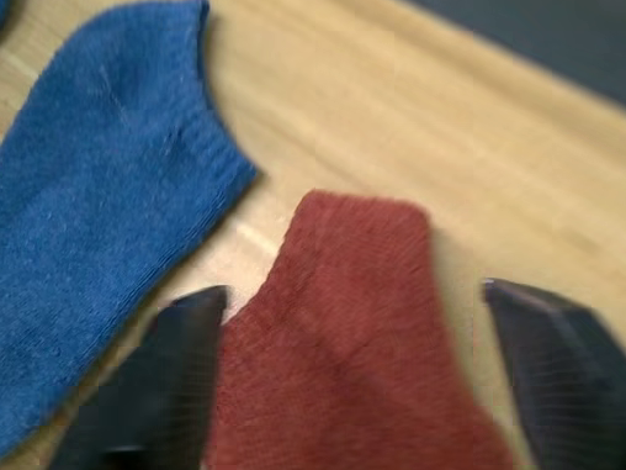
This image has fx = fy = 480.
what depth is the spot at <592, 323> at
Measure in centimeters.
7.7 cm
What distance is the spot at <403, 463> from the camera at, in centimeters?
12.2 cm
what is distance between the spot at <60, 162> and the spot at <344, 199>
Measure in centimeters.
10.1 cm
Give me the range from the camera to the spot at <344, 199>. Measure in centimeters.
15.1 cm
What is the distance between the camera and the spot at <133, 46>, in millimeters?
178 mm
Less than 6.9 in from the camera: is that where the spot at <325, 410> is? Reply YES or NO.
YES
